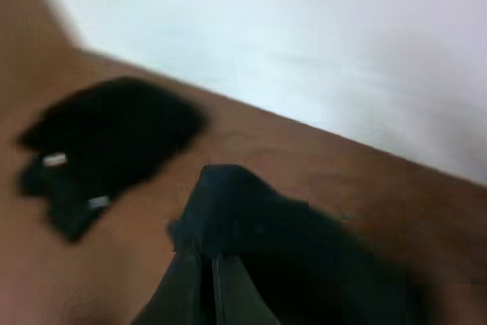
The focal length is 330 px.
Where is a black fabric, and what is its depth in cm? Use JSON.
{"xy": [124, 123], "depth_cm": 60.4}
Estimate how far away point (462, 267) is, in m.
0.435
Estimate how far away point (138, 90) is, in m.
0.650
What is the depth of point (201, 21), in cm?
57.7
